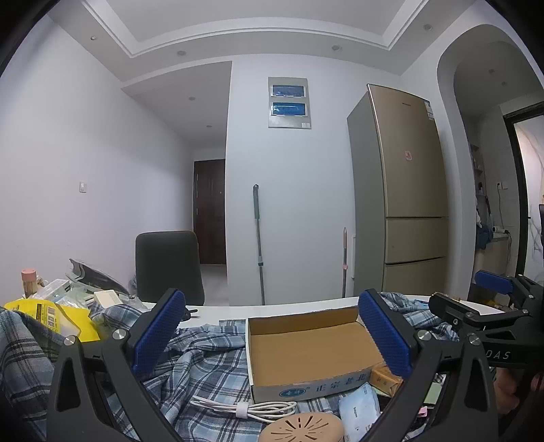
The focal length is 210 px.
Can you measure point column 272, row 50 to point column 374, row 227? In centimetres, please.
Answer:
173.5 centimetres
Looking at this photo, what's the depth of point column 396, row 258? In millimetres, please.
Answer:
993 millimetres
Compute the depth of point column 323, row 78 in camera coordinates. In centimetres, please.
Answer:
142.3 centimetres
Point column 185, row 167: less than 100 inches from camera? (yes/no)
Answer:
no
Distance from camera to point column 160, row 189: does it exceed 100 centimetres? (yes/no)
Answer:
yes
